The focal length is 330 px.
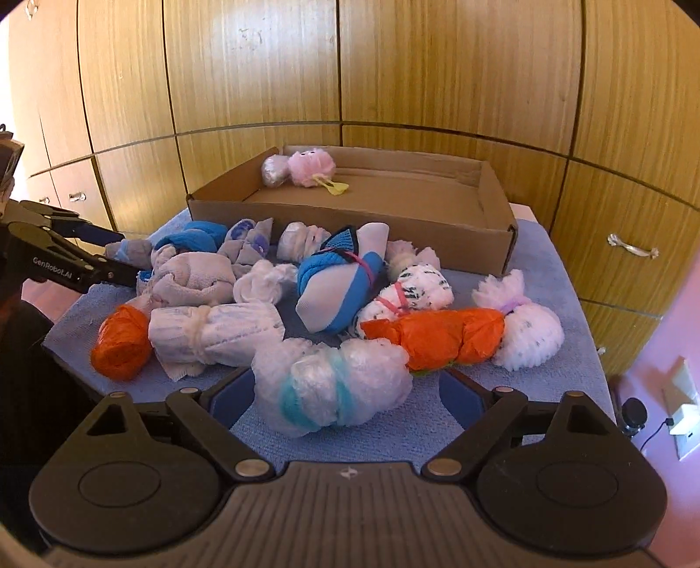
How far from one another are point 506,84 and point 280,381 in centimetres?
43.4

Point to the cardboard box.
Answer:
(499, 227)

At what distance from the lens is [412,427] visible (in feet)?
0.534

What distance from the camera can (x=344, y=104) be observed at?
16.00 inches

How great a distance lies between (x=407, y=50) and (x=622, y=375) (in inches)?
31.10

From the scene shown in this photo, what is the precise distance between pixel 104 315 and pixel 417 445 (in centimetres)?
27.4

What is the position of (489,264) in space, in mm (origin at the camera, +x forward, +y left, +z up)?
(255, -116, 30)

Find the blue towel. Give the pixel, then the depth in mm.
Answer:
(543, 271), 270 mm

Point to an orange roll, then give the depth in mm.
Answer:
[438,334], 167 mm

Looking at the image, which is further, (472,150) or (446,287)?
(472,150)

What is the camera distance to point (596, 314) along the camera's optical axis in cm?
48.6

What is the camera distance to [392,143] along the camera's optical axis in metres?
0.427

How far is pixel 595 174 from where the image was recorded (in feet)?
1.130

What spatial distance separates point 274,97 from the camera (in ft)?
1.390

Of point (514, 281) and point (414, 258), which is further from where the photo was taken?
point (414, 258)

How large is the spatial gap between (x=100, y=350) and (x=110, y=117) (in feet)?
2.296

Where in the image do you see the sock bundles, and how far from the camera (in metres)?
(337, 280), 0.195 metres

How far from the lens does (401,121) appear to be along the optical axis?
1.316 ft

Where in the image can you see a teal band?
(343, 386)

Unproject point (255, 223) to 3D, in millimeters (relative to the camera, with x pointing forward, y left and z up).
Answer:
(276, 86, 69)

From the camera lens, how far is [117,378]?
0.166m

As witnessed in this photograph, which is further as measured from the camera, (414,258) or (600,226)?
(600,226)
